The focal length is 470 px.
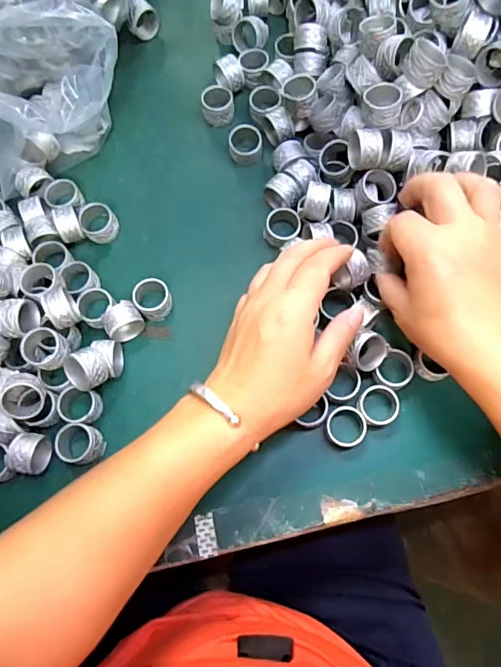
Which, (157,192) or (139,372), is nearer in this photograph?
(139,372)

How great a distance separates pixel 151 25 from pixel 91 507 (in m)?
0.427

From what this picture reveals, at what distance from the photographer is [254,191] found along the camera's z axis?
1.305 ft

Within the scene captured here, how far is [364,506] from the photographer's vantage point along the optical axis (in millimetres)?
311

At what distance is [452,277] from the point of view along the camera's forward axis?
0.867 feet

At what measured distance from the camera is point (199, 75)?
1.443ft

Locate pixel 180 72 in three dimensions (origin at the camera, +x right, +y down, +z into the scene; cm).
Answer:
(-6.2, -23.5, 44.1)

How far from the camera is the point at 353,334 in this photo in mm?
303

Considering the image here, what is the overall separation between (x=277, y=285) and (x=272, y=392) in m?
0.067

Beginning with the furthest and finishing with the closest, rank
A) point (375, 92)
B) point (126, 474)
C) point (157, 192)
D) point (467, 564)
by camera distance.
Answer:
point (467, 564) > point (157, 192) > point (375, 92) > point (126, 474)

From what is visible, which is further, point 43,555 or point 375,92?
point 375,92

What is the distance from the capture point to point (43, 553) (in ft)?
0.749

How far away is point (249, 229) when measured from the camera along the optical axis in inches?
15.17

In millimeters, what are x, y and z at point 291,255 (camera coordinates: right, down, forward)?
(27, -50, 304)

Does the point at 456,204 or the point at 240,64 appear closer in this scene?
the point at 456,204

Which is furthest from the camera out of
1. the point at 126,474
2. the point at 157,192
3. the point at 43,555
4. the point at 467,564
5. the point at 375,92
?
the point at 467,564

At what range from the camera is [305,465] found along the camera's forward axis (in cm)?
32.1

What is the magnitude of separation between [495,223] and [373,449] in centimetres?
16.7

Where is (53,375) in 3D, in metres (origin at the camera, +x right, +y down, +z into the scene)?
(-0.147, 0.032, 0.354)

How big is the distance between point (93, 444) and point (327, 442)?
164 millimetres

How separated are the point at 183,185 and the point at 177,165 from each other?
0.020 meters

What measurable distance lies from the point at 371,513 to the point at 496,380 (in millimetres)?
124

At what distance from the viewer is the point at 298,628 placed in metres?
0.339
